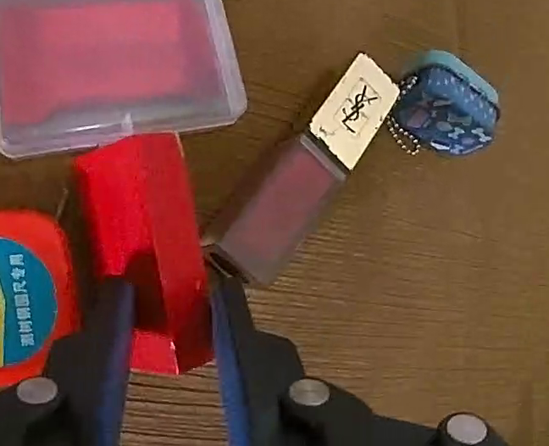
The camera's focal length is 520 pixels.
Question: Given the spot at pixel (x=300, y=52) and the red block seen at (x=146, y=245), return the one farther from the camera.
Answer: spot at pixel (x=300, y=52)

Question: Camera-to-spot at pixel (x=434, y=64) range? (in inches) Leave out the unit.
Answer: 6.9

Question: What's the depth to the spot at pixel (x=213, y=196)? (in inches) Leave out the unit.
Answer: 6.7

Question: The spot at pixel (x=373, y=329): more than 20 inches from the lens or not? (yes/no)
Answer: no

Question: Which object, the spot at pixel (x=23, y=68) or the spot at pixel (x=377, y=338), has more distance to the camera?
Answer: spot at pixel (x=377, y=338)

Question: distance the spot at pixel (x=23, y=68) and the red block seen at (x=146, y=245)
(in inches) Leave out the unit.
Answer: 2.3

